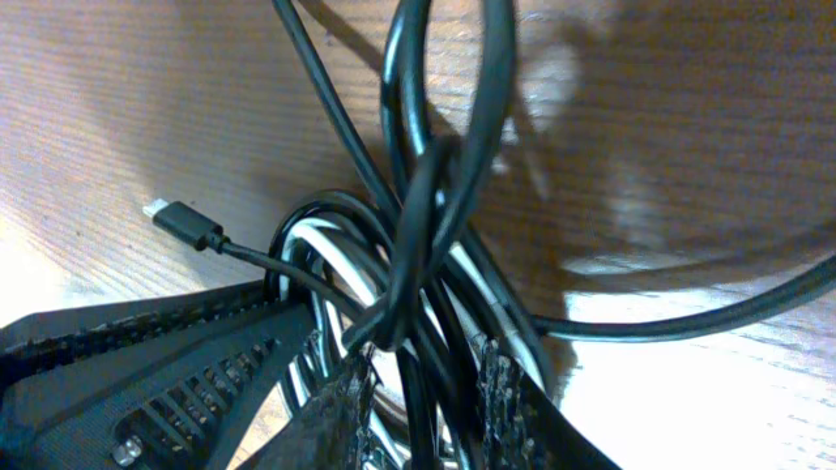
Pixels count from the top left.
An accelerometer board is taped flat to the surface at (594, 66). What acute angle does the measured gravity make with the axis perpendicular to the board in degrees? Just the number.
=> 0
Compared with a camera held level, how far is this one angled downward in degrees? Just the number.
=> 52
